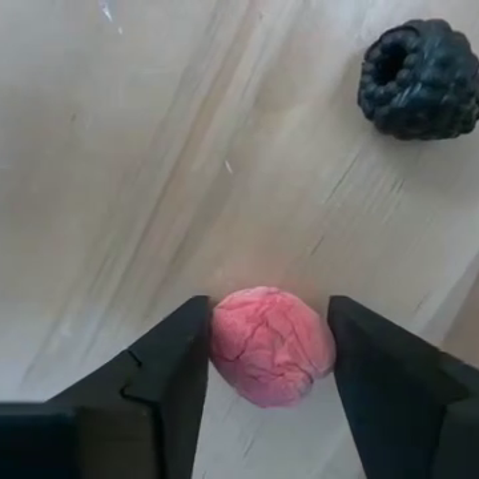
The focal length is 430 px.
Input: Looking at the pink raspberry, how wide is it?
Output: About 1.1 inches
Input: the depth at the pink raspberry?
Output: About 3.6 inches
